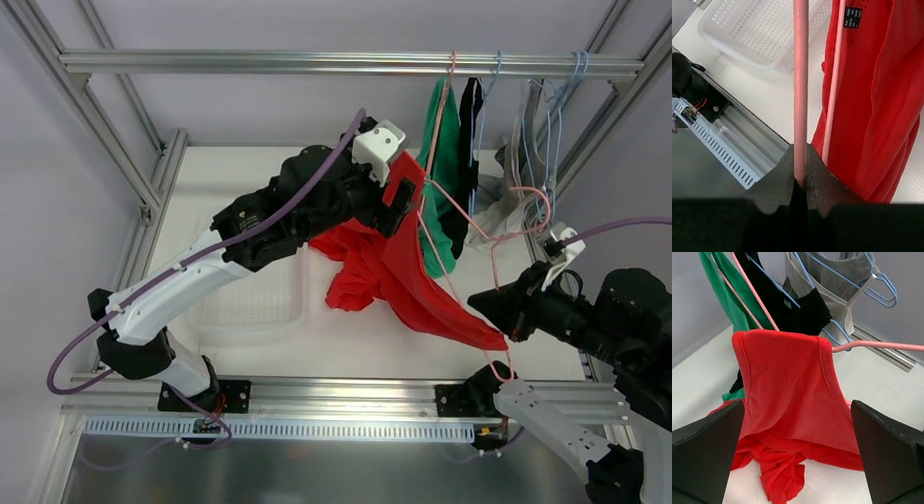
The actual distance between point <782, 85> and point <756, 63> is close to 0.104 m.
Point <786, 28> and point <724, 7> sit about 0.155 m from each other.
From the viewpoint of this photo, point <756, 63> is 0.530 m away.
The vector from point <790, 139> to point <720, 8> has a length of 0.357 m.
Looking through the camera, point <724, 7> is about 0.644 m away.
